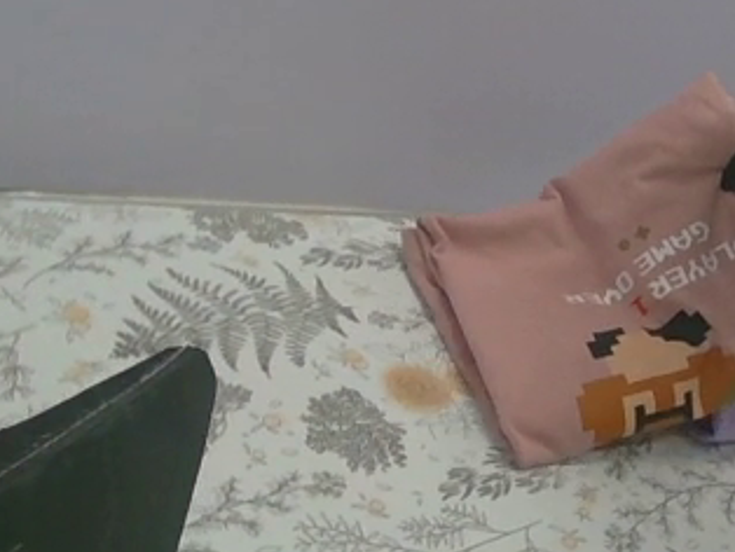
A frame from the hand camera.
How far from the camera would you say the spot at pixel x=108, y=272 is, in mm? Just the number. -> 550
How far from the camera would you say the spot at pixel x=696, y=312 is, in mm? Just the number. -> 568
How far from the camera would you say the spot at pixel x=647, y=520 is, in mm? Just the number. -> 513
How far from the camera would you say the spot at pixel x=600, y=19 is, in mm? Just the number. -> 699
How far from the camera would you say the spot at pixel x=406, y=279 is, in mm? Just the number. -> 640
